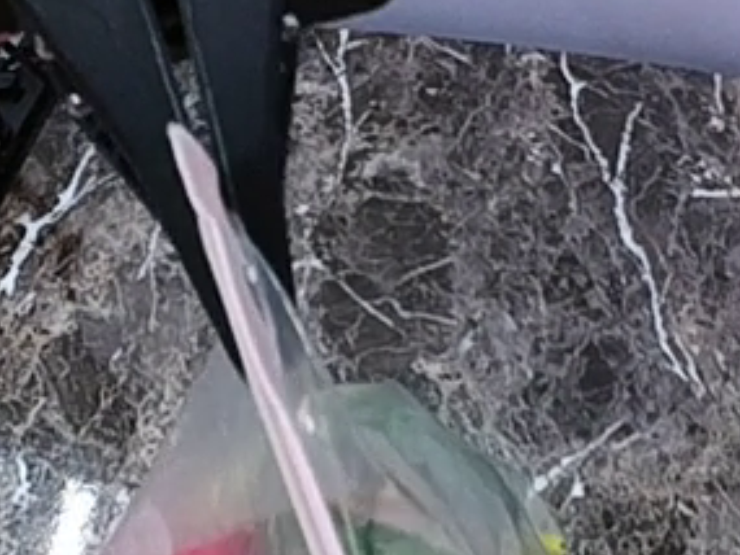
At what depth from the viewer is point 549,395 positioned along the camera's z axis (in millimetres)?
450

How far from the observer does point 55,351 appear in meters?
0.465

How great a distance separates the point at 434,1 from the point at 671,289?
305mm

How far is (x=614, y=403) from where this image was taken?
1.468ft

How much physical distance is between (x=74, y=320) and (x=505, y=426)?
24.1 cm

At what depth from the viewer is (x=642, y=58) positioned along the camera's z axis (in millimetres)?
679

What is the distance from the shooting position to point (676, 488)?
1.363ft

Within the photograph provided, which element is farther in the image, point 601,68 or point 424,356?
point 601,68

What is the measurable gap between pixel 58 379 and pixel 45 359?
1.6 cm

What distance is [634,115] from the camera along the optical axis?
589 mm

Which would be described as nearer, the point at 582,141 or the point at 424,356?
the point at 424,356

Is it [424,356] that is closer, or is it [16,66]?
[424,356]

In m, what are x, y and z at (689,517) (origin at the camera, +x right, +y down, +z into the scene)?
(0.157, 0.116, 0.406)

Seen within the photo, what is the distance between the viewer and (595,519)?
16.01 inches

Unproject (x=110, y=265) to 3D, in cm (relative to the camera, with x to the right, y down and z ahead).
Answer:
(-15.0, -0.8, 50.1)

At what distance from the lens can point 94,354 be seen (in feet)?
1.520

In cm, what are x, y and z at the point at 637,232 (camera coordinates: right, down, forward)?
(16.1, -2.9, 52.1)

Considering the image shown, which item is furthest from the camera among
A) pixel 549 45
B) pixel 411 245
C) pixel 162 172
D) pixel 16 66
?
pixel 549 45

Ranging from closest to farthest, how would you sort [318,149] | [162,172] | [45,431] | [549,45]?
[162,172], [45,431], [318,149], [549,45]

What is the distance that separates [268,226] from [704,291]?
42.6 cm

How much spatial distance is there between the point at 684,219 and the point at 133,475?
0.356 m

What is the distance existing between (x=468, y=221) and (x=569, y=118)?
12.4 cm

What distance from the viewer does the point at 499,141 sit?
568 millimetres
